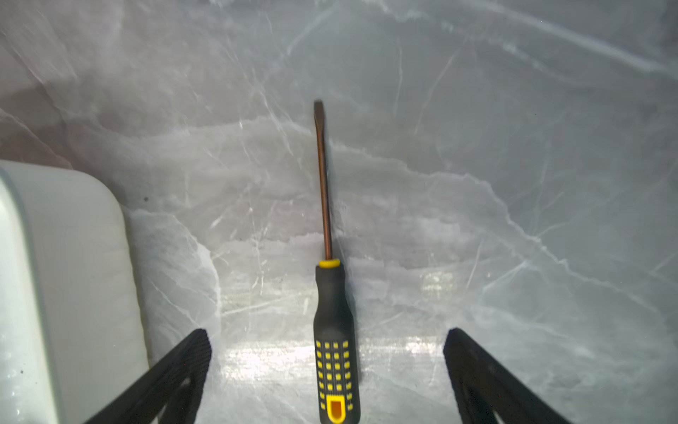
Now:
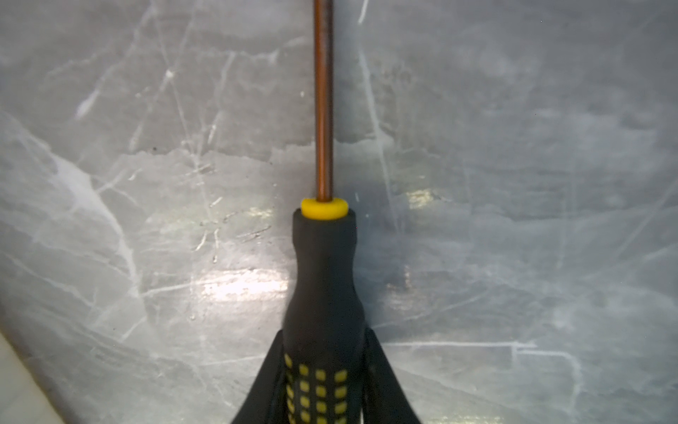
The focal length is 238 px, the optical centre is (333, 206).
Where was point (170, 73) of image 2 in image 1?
[251, 209]
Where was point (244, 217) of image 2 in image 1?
[276, 269]
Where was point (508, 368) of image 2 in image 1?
[431, 367]
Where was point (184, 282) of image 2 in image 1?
[243, 307]
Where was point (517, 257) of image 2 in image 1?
[414, 289]
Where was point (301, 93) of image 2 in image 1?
[302, 214]
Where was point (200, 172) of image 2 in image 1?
[258, 248]
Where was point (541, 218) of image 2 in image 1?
[420, 267]
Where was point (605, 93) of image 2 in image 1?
[429, 209]
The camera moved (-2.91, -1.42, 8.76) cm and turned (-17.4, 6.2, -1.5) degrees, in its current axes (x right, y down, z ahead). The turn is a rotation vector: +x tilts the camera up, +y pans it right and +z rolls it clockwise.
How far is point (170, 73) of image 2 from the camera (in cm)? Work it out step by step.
Match in image 1: (251, 209)
Lens distortion: small, but non-square pixels can throw off triangulation
Depth by eye ~ 6.8 cm
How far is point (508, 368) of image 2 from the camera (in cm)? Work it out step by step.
Match in image 1: (431, 367)
Lens distortion: small, but non-square pixels can throw off triangulation
Depth by eye ~ 9.9 cm
